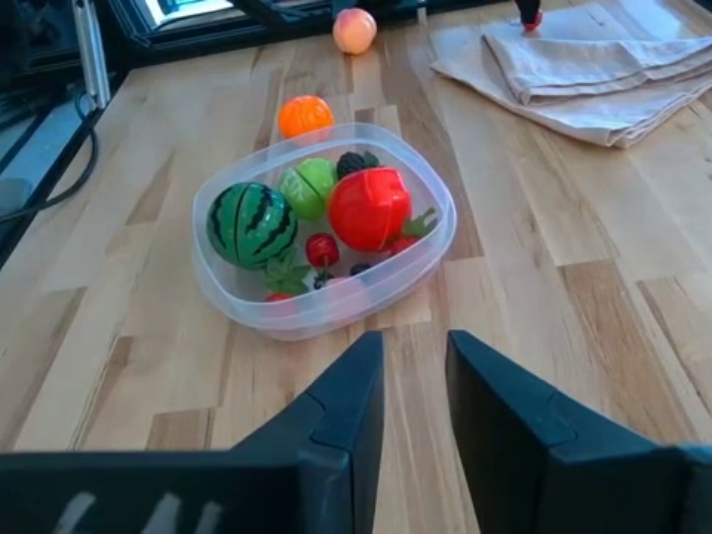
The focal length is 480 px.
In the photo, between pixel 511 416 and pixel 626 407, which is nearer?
pixel 511 416

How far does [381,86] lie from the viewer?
1.715ft

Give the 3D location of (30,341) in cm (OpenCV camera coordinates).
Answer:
(-23.0, 5.3, 34.7)

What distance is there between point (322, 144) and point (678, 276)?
0.26 meters

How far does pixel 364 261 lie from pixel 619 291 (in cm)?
16.4

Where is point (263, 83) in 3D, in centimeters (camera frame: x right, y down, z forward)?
(-10.9, -21.7, 57.7)

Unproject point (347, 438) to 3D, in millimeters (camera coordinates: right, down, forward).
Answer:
(-1, 22, 61)

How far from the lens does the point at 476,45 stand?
0.54 meters

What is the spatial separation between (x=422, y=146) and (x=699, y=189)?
21.8 centimetres

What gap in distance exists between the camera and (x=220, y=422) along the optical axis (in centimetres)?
27.7

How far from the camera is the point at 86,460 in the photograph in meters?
0.04

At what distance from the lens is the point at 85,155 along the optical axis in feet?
1.72

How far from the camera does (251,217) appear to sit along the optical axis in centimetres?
30.6

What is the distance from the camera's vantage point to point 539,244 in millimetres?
328

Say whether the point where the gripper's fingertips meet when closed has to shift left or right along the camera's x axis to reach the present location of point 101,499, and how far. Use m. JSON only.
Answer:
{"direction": "left", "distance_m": 0.035}

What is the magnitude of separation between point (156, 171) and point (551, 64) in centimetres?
40.8

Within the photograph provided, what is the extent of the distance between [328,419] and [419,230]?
0.25m

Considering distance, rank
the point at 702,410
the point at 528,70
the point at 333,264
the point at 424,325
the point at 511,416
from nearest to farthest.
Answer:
the point at 511,416 < the point at 702,410 < the point at 424,325 < the point at 333,264 < the point at 528,70

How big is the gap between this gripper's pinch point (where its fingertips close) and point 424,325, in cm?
19.1

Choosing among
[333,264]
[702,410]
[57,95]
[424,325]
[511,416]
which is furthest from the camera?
[57,95]

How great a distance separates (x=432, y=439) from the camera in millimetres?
247

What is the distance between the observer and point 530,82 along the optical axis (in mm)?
450

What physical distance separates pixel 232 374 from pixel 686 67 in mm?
463

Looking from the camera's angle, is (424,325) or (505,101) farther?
(505,101)

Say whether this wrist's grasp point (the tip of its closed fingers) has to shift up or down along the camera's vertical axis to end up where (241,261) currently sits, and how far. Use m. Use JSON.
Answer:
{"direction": "up", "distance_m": 0.022}

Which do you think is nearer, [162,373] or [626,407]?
[626,407]

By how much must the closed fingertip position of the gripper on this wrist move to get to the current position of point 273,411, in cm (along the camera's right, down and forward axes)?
(-6.2, 6.3, 16.7)
